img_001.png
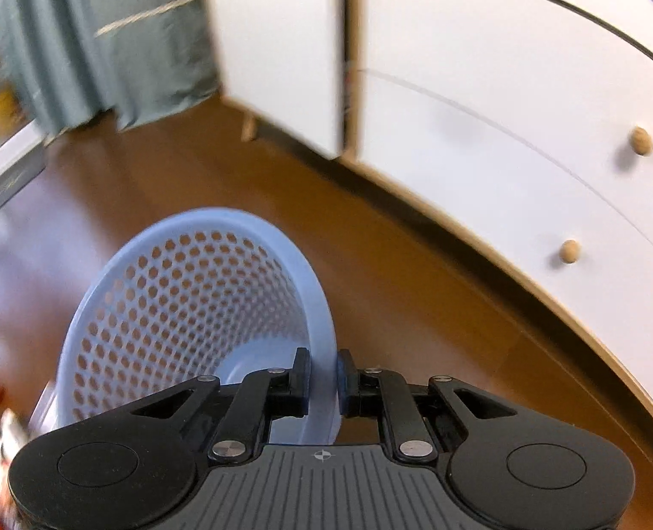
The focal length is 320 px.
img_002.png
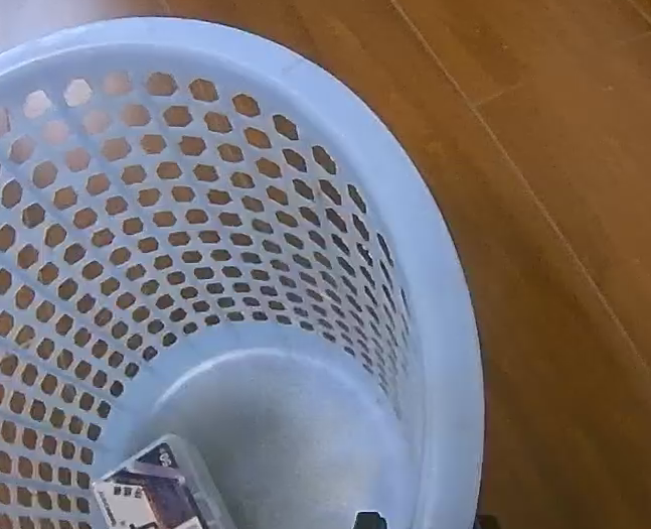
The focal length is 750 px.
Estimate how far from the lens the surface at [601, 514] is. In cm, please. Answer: 31.0
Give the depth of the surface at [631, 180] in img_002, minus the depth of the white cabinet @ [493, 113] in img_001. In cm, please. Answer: 10.3
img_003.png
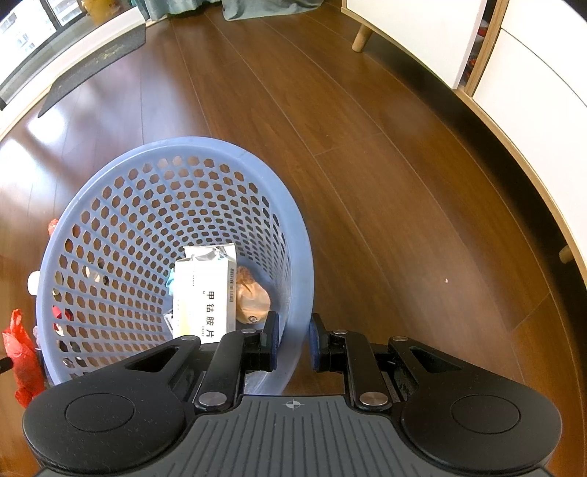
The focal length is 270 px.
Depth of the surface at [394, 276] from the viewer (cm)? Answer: 32.9
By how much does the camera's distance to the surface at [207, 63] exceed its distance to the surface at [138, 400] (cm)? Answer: 50.3
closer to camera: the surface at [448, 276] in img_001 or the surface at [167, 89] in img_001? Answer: surface at [448, 276] in img_001
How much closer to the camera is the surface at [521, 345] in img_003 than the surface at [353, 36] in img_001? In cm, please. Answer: 11.2
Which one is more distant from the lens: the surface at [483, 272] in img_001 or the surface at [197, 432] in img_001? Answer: surface at [483, 272] in img_001
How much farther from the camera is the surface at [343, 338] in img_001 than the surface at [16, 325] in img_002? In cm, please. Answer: 19.1
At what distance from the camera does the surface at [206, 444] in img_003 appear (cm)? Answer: 4.3
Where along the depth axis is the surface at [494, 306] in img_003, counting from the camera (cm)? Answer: 29.9
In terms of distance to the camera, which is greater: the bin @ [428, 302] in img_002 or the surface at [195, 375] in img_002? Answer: surface at [195, 375] in img_002
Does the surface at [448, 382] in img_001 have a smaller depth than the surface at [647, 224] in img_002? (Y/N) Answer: Y.
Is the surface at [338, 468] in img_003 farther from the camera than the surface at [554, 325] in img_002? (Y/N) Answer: N.
